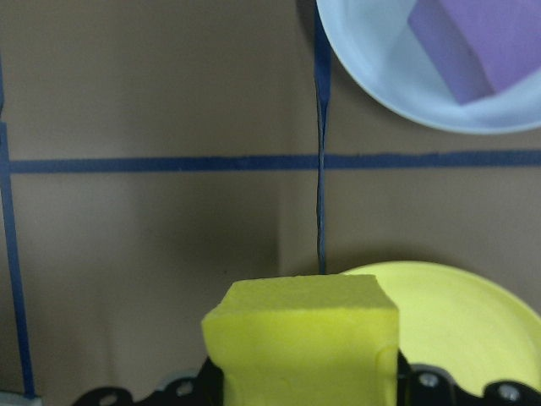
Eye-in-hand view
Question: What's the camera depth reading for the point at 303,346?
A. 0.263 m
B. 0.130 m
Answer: B. 0.130 m

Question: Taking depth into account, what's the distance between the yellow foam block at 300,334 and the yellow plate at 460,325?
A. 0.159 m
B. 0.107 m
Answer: A. 0.159 m

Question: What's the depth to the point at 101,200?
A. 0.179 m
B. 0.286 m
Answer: B. 0.286 m

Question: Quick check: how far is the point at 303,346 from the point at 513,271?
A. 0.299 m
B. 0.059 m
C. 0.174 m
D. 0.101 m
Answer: C. 0.174 m

